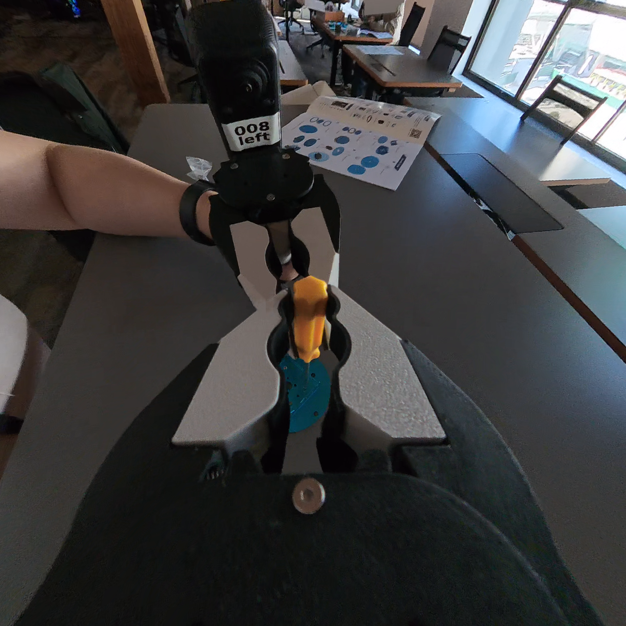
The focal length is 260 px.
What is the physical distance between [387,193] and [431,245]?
0.450 ft

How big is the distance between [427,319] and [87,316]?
0.368 m

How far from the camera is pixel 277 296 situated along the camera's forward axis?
0.123 m

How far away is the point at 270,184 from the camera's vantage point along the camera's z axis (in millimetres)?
193

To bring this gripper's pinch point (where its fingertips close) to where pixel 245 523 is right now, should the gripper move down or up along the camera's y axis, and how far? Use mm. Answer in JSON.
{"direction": "down", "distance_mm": 51}

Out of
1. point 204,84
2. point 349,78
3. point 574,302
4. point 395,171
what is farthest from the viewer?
point 349,78

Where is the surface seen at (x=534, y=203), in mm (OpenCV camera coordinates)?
(392, -195, 466)

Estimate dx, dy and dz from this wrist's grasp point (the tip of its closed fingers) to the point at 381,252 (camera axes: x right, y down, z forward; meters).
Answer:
(0.096, -0.070, 0.210)

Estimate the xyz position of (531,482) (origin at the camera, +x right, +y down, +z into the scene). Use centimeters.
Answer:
(17.9, 13.9, 21.5)

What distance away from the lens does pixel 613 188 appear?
1.690 metres

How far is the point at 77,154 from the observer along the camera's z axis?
0.969 feet

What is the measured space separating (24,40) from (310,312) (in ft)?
25.092

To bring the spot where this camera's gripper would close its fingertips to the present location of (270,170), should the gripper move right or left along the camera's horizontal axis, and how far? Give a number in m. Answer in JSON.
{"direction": "left", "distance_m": 0.031}

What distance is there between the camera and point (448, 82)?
233.2 centimetres

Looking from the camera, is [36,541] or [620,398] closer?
[36,541]

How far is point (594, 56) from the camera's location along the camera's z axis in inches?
104.93

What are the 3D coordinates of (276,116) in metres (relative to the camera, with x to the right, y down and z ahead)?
(-0.024, -0.131, 0.175)

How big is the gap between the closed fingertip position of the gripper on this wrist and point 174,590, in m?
0.128

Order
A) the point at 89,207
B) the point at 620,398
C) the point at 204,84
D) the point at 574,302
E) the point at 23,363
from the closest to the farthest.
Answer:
1. the point at 204,84
2. the point at 23,363
3. the point at 620,398
4. the point at 89,207
5. the point at 574,302

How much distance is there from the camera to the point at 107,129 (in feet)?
4.623

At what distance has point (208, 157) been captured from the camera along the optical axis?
47.4 cm

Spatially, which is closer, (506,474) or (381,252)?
(506,474)

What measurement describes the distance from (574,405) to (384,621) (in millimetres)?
332

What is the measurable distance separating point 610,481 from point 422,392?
0.287 m

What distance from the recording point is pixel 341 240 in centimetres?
37.2

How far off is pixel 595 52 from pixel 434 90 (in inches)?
70.15

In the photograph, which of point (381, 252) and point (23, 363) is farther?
point (381, 252)
